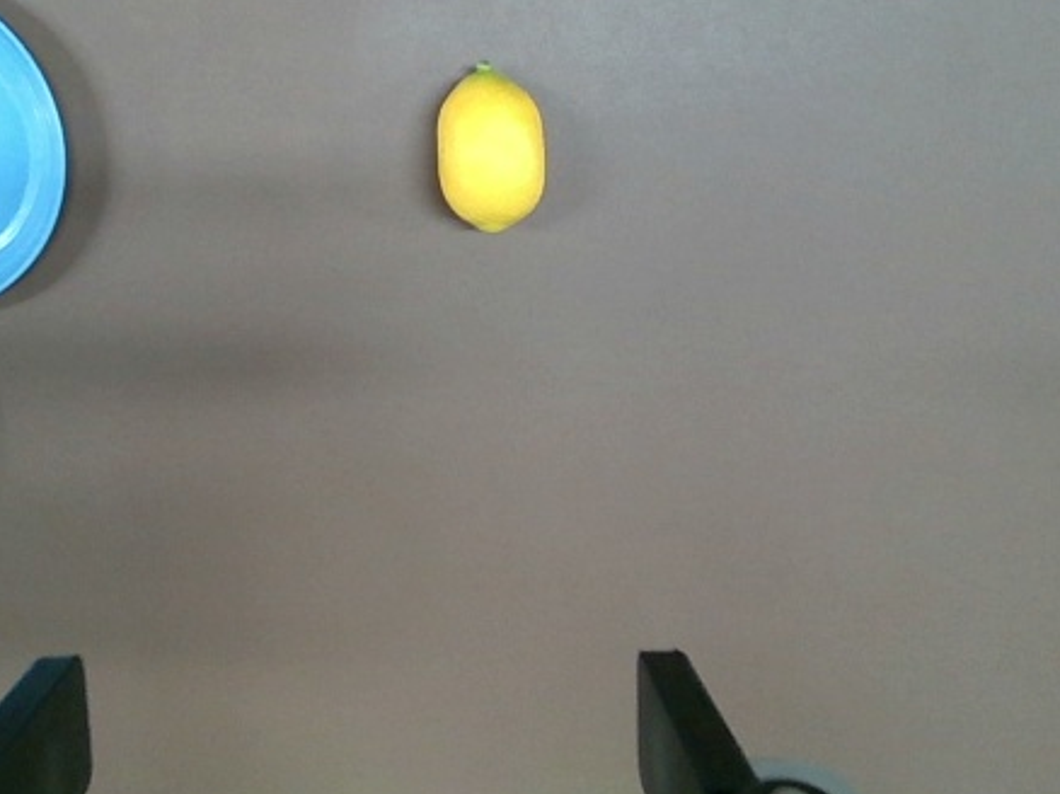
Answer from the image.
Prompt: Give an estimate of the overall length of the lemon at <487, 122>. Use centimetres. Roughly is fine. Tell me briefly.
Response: Maybe 9 cm.

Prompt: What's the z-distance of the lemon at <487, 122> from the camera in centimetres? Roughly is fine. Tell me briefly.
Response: Its depth is about 49 cm.

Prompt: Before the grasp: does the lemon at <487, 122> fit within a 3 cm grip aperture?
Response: no

